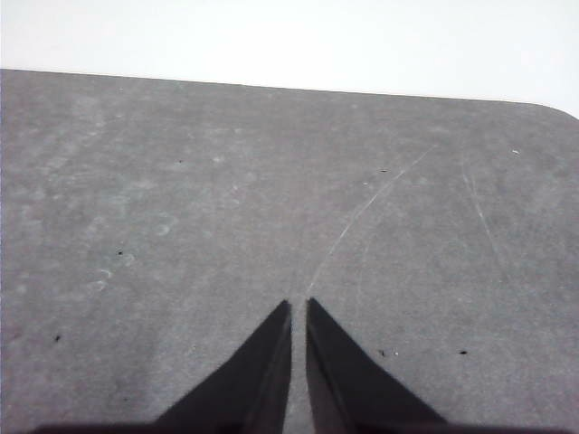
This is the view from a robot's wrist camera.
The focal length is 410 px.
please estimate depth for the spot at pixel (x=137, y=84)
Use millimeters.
637 mm.
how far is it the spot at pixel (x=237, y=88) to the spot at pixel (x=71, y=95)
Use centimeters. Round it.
24 cm.
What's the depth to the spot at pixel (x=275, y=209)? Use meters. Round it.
0.38 m.
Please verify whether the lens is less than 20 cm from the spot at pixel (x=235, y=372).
Yes.
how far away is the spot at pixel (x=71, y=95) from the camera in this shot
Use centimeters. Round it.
58 cm.
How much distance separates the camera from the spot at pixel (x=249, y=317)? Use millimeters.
272 mm.
